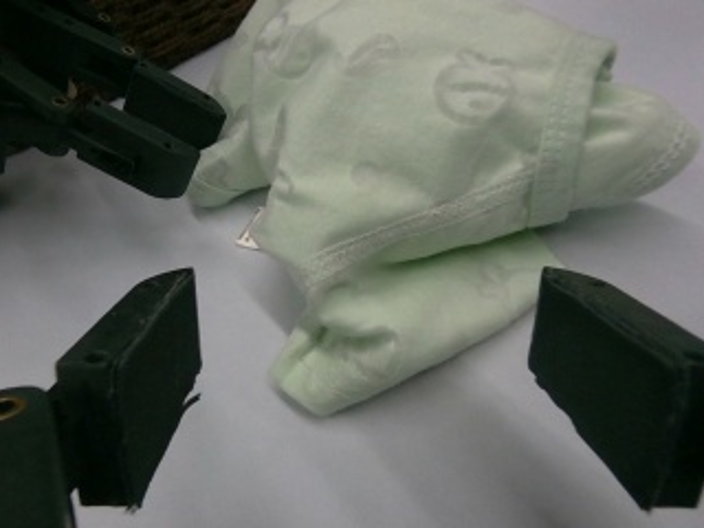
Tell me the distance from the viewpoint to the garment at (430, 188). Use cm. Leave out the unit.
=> 13.0
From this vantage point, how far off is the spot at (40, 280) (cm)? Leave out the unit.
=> 19.4
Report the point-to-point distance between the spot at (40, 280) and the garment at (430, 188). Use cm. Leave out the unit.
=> 16.8
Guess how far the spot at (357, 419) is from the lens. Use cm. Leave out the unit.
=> 13.1
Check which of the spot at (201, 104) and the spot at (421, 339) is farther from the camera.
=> spot at (201, 104)
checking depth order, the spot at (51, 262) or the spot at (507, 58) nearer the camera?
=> spot at (507, 58)
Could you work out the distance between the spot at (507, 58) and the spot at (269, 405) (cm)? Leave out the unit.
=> 11.9
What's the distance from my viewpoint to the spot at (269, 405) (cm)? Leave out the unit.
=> 13.7
